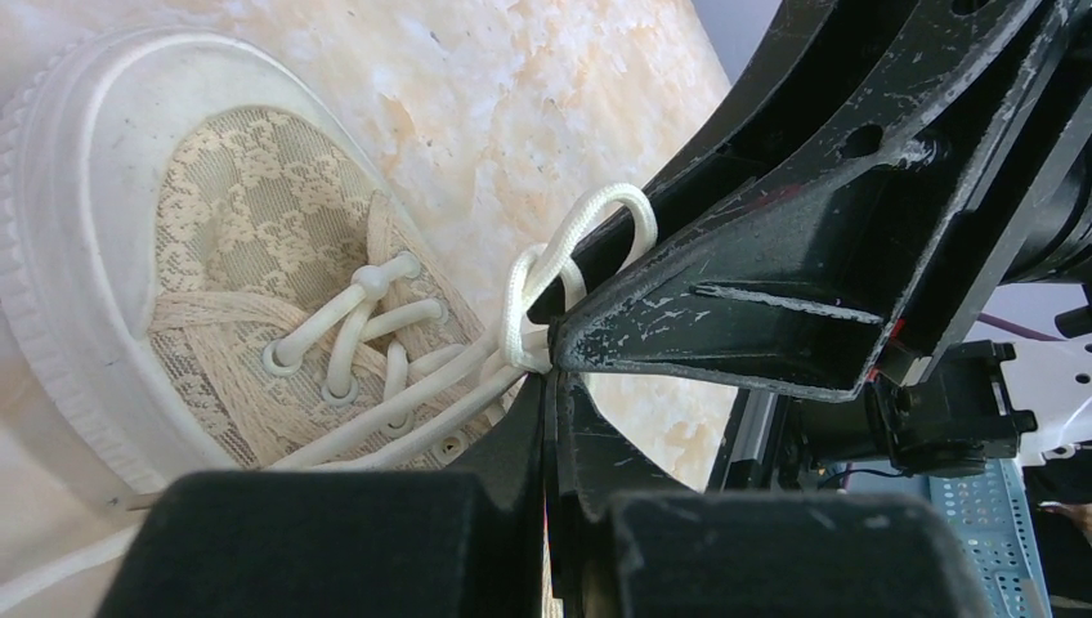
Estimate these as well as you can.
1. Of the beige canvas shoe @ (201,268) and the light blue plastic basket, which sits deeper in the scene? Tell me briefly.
The light blue plastic basket, by depth.
